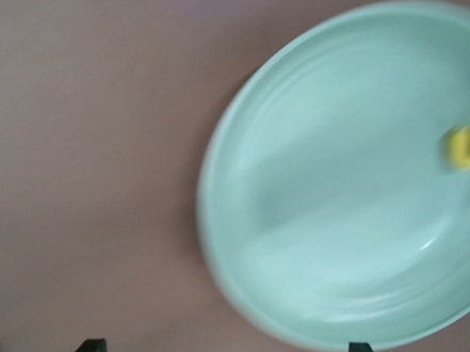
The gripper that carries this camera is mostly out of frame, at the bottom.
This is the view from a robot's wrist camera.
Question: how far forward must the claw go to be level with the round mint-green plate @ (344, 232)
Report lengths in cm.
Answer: The round mint-green plate @ (344, 232) is 9 cm ahead.

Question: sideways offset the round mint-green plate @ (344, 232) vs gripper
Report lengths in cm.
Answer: Probably 6 cm right.

